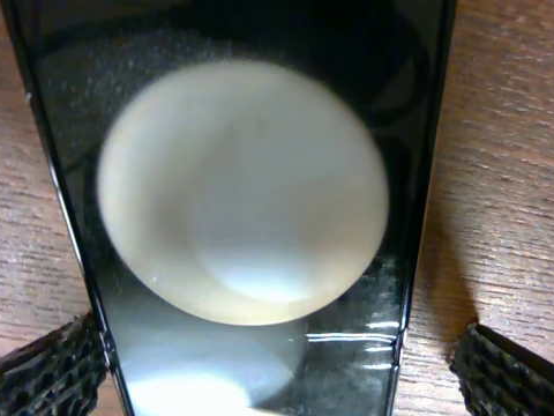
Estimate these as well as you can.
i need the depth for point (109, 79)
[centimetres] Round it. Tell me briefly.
The estimated depth of point (109, 79) from the camera is 7 cm.
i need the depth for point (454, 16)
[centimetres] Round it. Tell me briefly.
The estimated depth of point (454, 16) from the camera is 7 cm.
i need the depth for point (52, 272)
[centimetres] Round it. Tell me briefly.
The estimated depth of point (52, 272) from the camera is 9 cm.
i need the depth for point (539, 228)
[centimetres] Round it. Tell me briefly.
The estimated depth of point (539, 228) from the camera is 8 cm.
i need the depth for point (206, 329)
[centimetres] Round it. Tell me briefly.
The estimated depth of point (206, 329) from the camera is 9 cm.
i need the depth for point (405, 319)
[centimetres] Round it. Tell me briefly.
The estimated depth of point (405, 319) from the camera is 9 cm.
